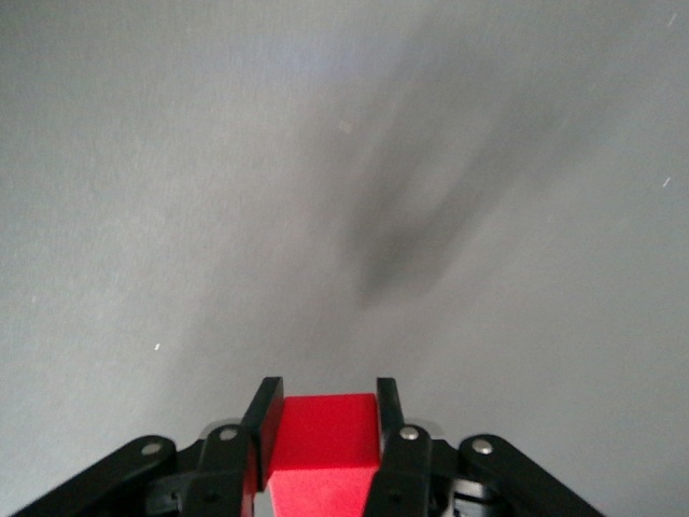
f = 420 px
Q1. depth from camera for the red cube @ (x=322, y=436)
(in m) Round it. Number only.
A1. 0.13

Q2. the camera and point (x=630, y=377) less than 0.2 m apart? True or false?
A2. False

Q3. Given 0.43 m, is point (x=468, y=405) nearer the camera than that? True or false?
A3. True

Q4. quick q: point (x=27, y=92) under 0.33 m from the cam? True or false?
A4. True

Q5. Find the depth of point (x=488, y=389). (in m) Round it. Number only.
A5. 0.26

Q6. When you look at this photo, can you tell me which of the two, point (x=273, y=425) or point (x=501, y=70), is positioned farther away from the camera that took it?
A6. point (x=501, y=70)

